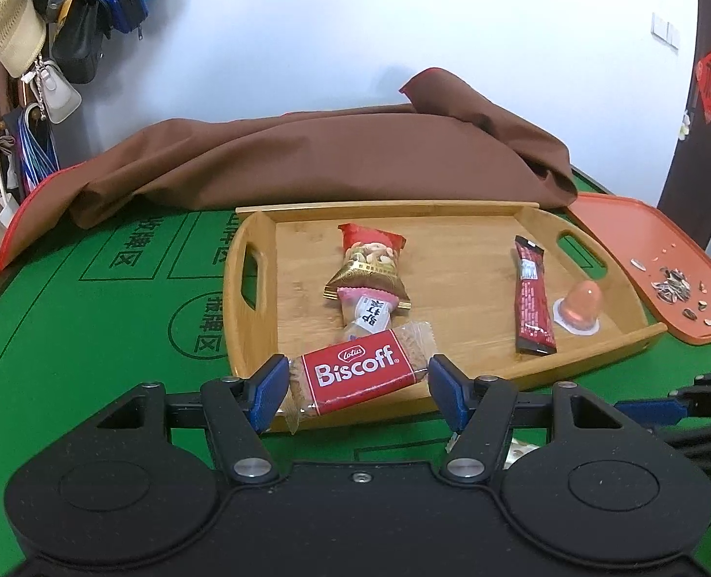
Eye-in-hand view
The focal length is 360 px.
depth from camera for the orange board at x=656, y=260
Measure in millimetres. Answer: Approx. 383 millimetres
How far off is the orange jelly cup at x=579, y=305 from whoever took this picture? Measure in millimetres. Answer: Approx. 262 millimetres
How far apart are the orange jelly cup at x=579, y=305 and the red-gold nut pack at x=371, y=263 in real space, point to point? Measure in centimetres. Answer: Approx. 17.8 centimetres
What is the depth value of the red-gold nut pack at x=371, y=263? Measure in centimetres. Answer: Approx. 27.3 centimetres
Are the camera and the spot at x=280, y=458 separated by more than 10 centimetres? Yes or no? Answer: Yes
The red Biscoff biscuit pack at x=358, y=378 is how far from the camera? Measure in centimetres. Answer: Approx. 15.2 centimetres
